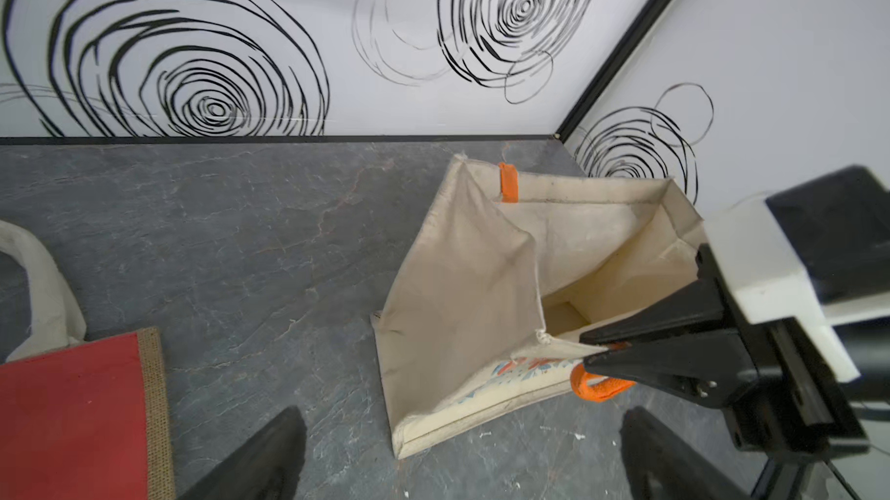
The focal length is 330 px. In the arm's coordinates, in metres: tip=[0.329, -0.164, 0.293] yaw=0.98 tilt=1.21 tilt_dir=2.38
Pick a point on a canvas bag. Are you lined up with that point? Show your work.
Canvas bag: pixel (519, 274)
Where the gripper would land, going straight down: (341, 494)
Error right in the image ≈ 0.059 m
Error up in the image ≈ 0.093 m
Image right, in the arm's axes = (cos(yaw), sin(yaw)) = (cos(0.98), sin(0.98)) = (0.557, 0.830)
Image up, in the arm's axes = (-sin(yaw), cos(yaw)) = (-0.830, 0.557)
Move = error right × image right + error up × image up = 0.059 × (0.557, 0.830) + 0.093 × (-0.830, 0.557) = (-0.044, 0.101) m
New position = tip + move = (0.329, -0.164) + (-0.044, 0.101) = (0.285, -0.063) m
Length of the move = √((-0.044)² + 0.101²) = 0.110 m
Lined up (within 0.02 m)? 0.110 ≥ 0.02, so no
